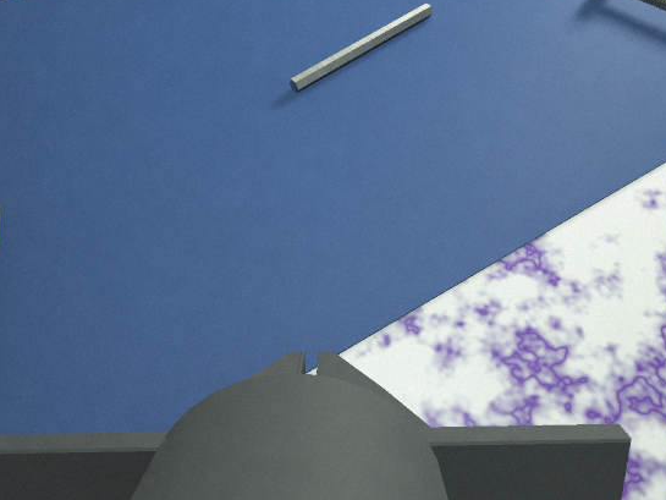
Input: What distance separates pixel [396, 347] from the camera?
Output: 16.3 cm.
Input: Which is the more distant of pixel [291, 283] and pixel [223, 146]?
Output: Pixel [223, 146].
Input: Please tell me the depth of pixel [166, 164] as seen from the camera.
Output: 21.7 cm.
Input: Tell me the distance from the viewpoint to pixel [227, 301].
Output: 17.7 cm.
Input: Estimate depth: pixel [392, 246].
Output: 18.4 cm.
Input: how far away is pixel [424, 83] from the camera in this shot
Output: 23.2 cm.
